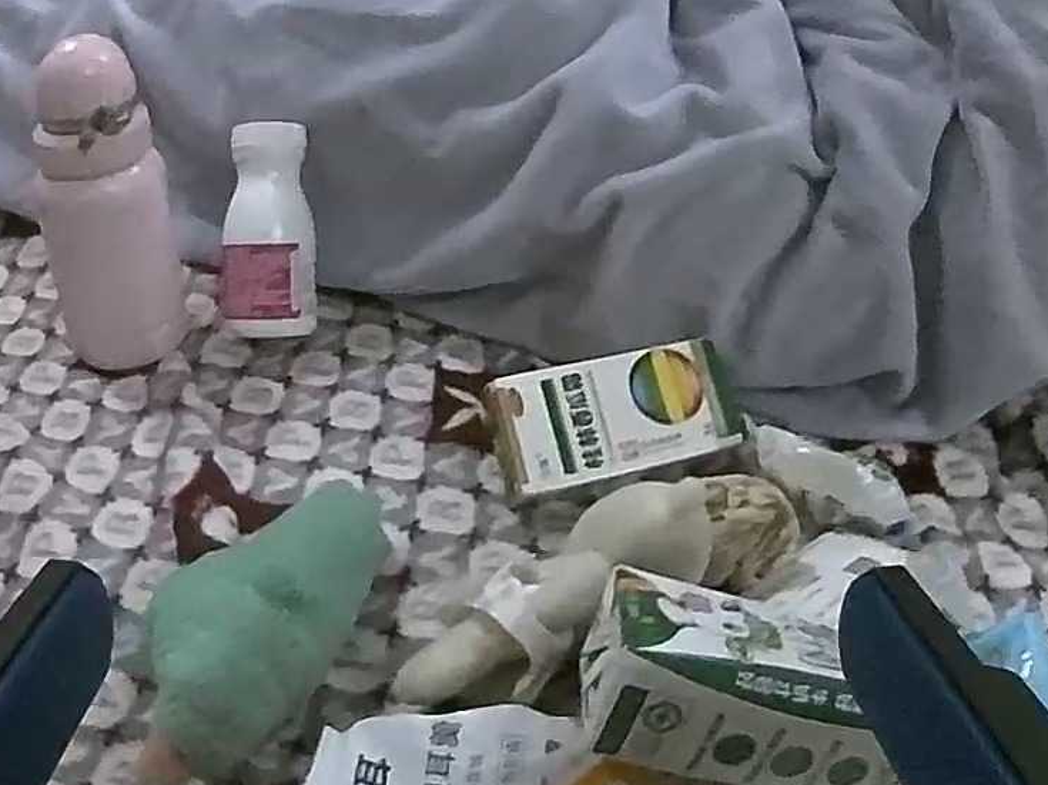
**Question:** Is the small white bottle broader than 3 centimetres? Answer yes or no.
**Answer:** yes

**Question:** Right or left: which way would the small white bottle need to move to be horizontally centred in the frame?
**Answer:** right

